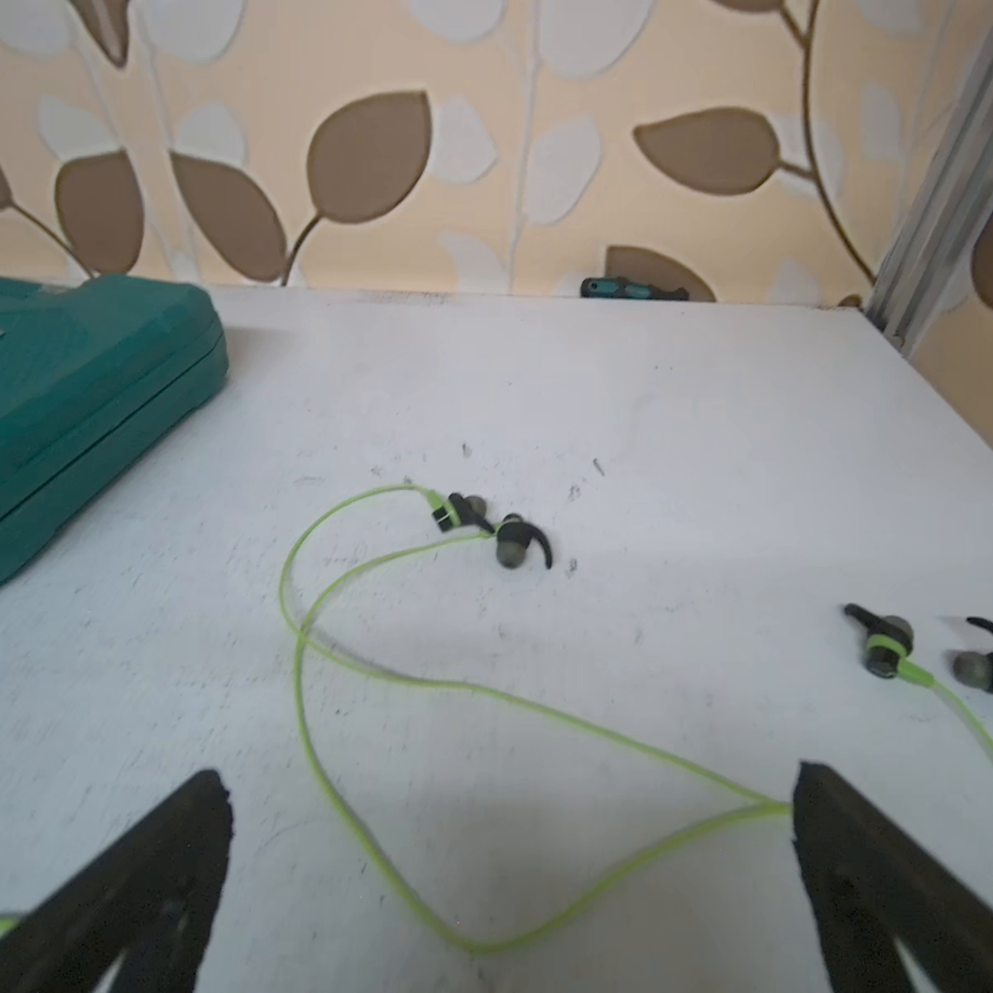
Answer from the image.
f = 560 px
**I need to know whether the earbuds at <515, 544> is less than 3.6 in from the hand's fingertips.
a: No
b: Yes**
a: No

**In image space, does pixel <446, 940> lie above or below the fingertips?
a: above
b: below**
b: below

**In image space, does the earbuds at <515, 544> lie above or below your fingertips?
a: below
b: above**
b: above

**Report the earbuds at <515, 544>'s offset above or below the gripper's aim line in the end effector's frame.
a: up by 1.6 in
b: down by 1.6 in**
b: down by 1.6 in

